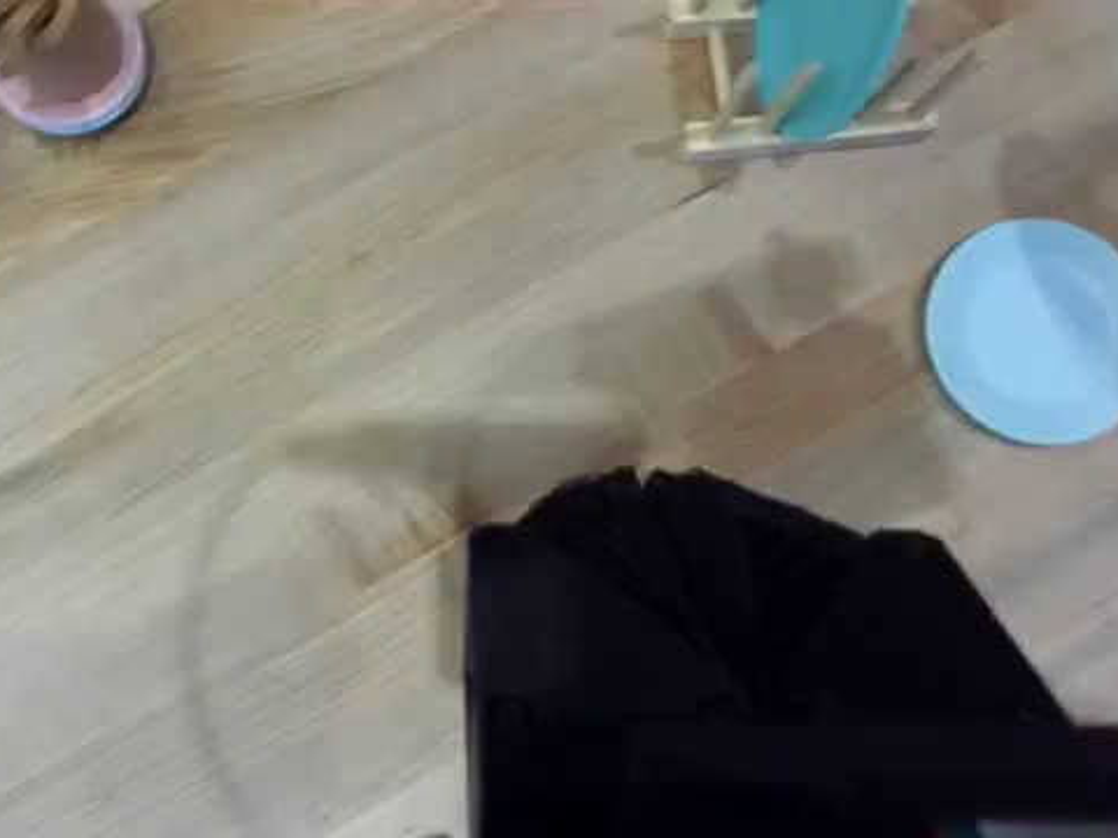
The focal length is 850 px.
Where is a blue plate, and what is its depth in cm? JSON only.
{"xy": [1042, 315], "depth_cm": 42.4}
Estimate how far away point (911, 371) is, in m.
0.426
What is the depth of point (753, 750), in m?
0.111
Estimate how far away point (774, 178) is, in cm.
43.7
